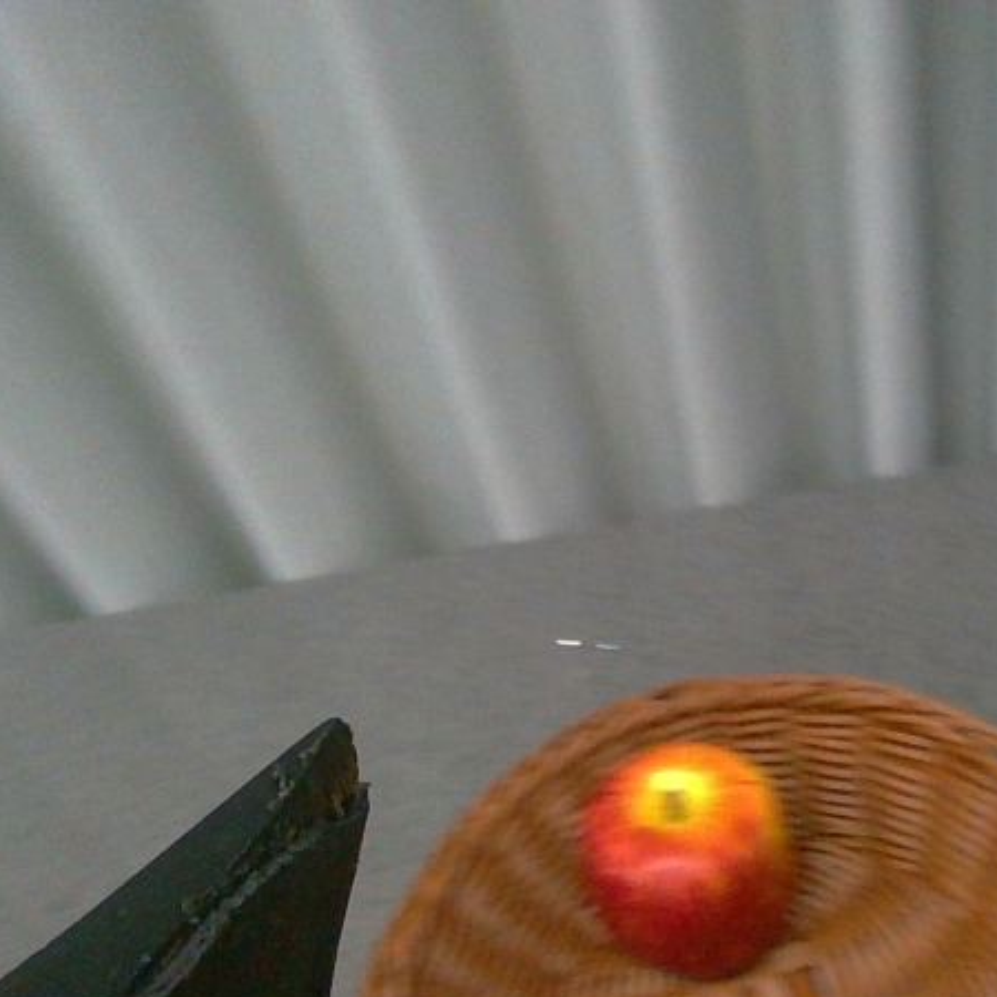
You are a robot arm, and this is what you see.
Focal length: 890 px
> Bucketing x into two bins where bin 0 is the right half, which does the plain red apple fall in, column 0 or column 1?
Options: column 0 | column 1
column 0
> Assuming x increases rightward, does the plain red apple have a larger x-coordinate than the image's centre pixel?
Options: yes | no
yes
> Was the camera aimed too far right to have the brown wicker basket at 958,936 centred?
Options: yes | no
no
